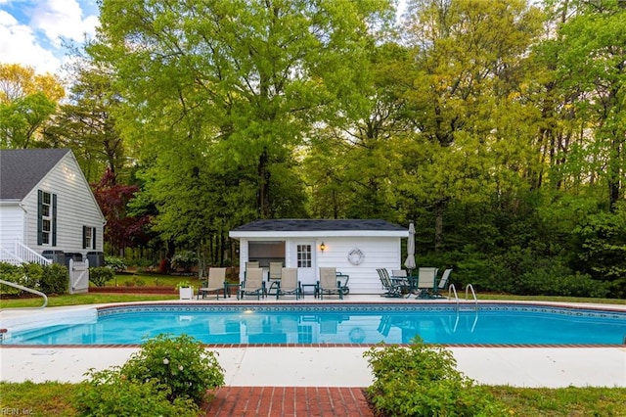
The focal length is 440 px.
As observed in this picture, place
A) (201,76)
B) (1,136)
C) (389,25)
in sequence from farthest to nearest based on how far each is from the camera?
(1,136), (389,25), (201,76)

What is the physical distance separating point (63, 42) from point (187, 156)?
46.4 feet

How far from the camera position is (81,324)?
10297 millimetres

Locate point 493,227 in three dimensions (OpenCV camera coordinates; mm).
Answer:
(7670, 811, 18844)

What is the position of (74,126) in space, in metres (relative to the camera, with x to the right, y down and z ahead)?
(-15.44, -5.29, 28.73)

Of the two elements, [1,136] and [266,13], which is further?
[1,136]

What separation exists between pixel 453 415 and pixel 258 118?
15532mm

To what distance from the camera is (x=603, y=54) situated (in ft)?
56.0

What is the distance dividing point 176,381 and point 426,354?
2.28 metres

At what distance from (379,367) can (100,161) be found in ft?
103

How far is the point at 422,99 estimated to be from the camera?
18.7 metres

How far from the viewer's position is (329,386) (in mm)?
4719

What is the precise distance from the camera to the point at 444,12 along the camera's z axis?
1978 cm

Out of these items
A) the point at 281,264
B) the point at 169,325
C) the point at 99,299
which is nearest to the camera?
the point at 169,325

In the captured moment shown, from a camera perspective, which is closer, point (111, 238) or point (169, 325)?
point (169, 325)

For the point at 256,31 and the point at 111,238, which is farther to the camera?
the point at 111,238

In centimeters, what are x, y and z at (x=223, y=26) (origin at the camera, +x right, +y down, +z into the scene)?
(-340, -690, 1686)

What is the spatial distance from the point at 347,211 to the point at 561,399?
58.9 feet

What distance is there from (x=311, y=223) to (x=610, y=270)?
10.6 m

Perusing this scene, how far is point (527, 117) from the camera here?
17.8 meters

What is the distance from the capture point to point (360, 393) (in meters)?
4.45

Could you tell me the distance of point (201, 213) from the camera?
19.7m

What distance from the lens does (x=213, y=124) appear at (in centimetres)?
1878
